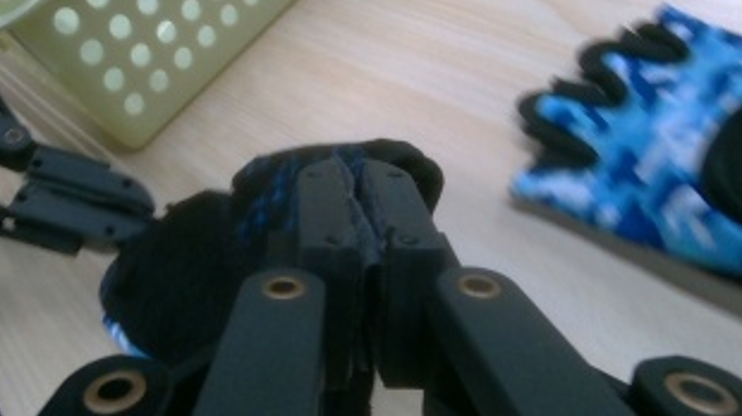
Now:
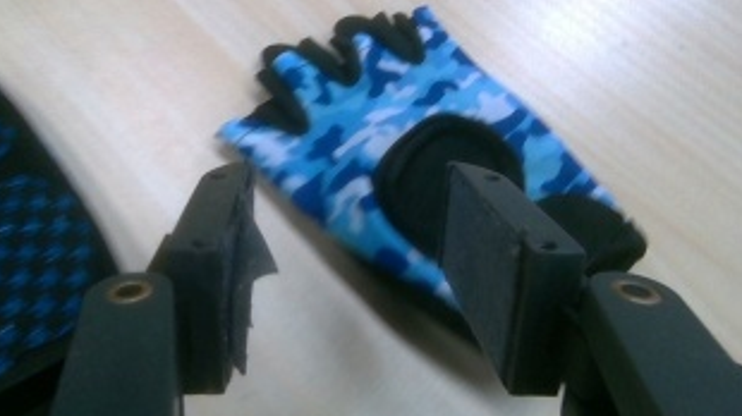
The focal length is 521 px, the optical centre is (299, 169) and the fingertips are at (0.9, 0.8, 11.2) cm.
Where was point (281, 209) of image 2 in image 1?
[608, 248]
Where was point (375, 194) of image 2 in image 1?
[710, 202]
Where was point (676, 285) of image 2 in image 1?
out of view
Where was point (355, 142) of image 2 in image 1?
[655, 157]
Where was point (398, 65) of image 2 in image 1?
[663, 70]
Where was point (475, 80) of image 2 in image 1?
out of view
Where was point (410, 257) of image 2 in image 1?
out of view
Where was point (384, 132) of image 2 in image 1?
[681, 138]
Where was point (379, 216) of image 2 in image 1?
[727, 223]
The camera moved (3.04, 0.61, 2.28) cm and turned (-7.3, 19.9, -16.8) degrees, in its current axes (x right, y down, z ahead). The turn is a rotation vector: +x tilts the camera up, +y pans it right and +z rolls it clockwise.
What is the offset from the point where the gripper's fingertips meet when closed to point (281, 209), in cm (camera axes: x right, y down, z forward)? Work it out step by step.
In image 1: (608, 248)
Lens distortion: small
Without the rotation = (608, 248) rotated by (7.3, -19.9, 16.8) degrees = (376, 226)
Parallax in x = 376 - 281 = 95 px
Pixels from centre = 376 - 299 = 77 px
Depth = (focal length * move right - pixels from centre * move ahead) / parallax = (521 * 3.04 - 77 * 2.28) / 95 = (1583.84 - 175.56) / 95 = 1408.28 / 95 = 14.8 cm
Right of the camera = (x - centre x) * depth / focal length = (281 - 299) * 14.8 / 521 = -0.5 cm
Down from the camera = (y - centre y) * depth / focal length = (209 - 169) * 14.8 / 521 = 1.1 cm
From the fingertips = (right, down, depth) - fingertips = (-0.5, 1.1, 14.8) - (0.9, 0.8, 11.2) = (-1.4, 0.3, 3.6) cm
Between the fingers? no
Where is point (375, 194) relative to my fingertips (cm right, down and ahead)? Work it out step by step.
In image 1: (710, 202)
Lens distortion: small
Without the rotation = (710, 202) rotated by (7.3, -19.9, 16.8) degrees = (459, 209)
Parallax in x = 459 - 375 = 84 px
Pixels from centre = 459 - 299 = 160 px
Depth = (focal length * move right - pixels from centre * move ahead) / parallax = (521 * 3.04 - 160 * 2.28) / 84 = (1583.84 - 364.8) / 84 = 1219.04 / 84 = 14.5 cm
Right of the camera = (x - centre x) * depth / focal length = (375 - 299) * 14.5 / 521 = 2.1 cm
Down from the camera = (y - centre y) * depth / focal length = (194 - 169) * 14.5 / 521 = 0.7 cm
From the fingertips = (right, down, depth) - fingertips = (2.1, 0.7, 14.5) - (0.9, 0.8, 11.2) = (1.2, -0.1, 3.3) cm
Between the fingers? no
